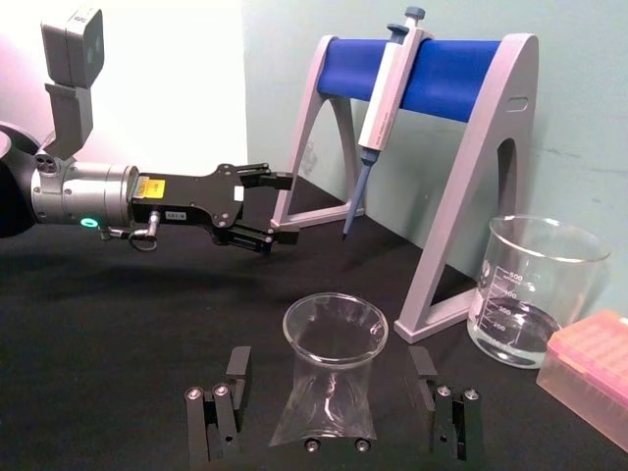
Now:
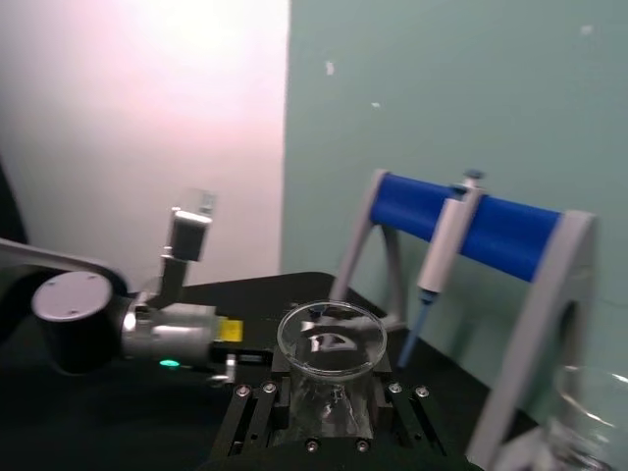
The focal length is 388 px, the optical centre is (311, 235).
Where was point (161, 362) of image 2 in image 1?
[81, 222]
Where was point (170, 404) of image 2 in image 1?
[113, 281]
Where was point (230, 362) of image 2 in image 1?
[153, 218]
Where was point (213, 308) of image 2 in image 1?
[131, 165]
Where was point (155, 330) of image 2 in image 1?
[66, 185]
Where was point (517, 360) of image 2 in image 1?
[450, 204]
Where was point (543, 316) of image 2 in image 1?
[475, 154]
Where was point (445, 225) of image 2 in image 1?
[384, 73]
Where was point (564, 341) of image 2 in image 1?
[504, 192]
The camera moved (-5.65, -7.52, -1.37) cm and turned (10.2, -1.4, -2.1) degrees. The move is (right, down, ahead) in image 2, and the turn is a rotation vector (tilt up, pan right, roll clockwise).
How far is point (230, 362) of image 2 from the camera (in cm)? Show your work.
Match in image 1: (153, 218)
Lens distortion: small
Without the rotation = (153, 218) rotated by (-10.2, 1.4, 2.1) degrees = (162, 282)
Disparity in y = 282 - 362 = -80 px
Pixels from centre = 282 - 235 = 47 px
Depth = (focal length * move down - pixels from centre * move ahead) / disparity = (388 * (-7.52) - 47 * (-1.37)) / (-80) = (-2917.76 - (-64.39)) / (-80) = -2853.37 / (-80) = 35.7 cm
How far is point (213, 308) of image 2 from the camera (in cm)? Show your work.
Match in image 1: (131, 165)
Lens distortion: small
Without the rotation = (131, 165) rotated by (-10.2, 1.4, 2.1) degrees = (147, 229)
Disparity in y = 229 - 308 = -79 px
Pixels from centre = 229 - 235 = -6 px
Depth = (focal length * move down - pixels from centre * move ahead) / disparity = (388 * (-7.52) - (-6) * (-1.37)) / (-79) = (-2917.76 - 8.22) / (-79) = -2925.98 / (-79) = 37.0 cm
